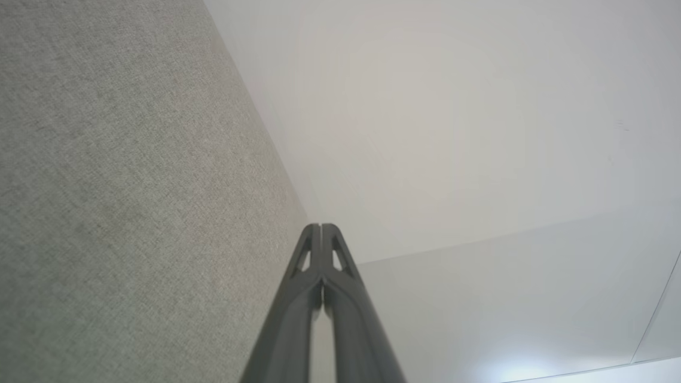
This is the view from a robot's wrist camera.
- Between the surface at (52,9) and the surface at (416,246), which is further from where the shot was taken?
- the surface at (416,246)
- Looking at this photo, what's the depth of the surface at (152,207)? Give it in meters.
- 0.176 metres
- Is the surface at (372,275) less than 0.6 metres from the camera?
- nope
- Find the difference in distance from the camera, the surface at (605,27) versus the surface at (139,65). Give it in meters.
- 0.271 metres
